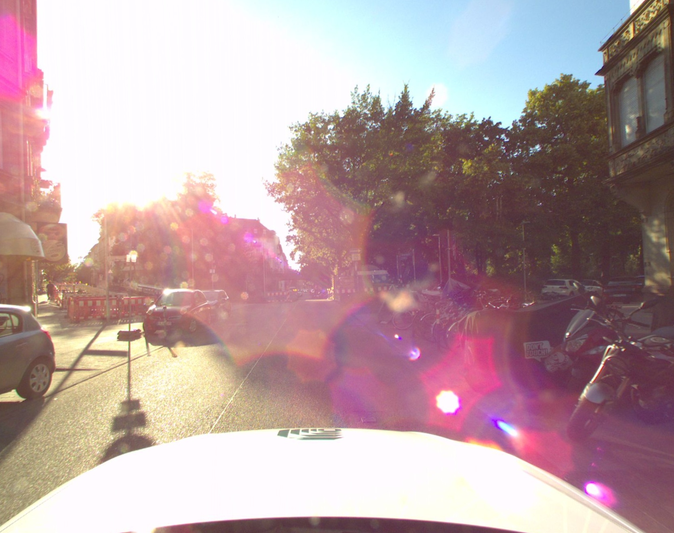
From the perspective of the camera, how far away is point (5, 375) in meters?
4.94

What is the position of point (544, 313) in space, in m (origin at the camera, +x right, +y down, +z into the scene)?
(2.76, 0.63, 5.52)

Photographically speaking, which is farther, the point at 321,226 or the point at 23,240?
the point at 321,226

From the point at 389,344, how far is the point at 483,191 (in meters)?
24.5

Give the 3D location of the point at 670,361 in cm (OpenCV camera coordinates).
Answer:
(285, 81, 361)

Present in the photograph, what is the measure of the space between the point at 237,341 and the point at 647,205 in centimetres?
1395

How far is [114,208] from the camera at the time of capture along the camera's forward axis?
194 ft

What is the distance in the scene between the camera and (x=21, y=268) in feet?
38.8

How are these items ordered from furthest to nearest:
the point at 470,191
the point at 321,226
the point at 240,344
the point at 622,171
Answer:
the point at 321,226
the point at 470,191
the point at 622,171
the point at 240,344

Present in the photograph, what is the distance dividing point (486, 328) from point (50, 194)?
51.5ft

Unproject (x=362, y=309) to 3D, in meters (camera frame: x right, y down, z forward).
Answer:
(1.26, 2.32, 21.20)

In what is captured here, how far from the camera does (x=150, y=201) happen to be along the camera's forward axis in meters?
65.4

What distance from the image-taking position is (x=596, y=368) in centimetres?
381

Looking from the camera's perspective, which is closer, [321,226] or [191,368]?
[191,368]

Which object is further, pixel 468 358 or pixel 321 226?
pixel 321 226

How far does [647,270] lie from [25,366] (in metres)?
17.5

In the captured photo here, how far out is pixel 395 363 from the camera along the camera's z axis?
24.4 feet

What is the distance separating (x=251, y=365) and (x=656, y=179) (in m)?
14.2

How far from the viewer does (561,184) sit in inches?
1433

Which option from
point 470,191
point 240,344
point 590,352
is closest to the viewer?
point 590,352

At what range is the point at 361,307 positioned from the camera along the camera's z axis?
22860 millimetres

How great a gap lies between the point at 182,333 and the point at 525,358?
37.1 feet

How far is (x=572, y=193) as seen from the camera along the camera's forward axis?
35888 millimetres
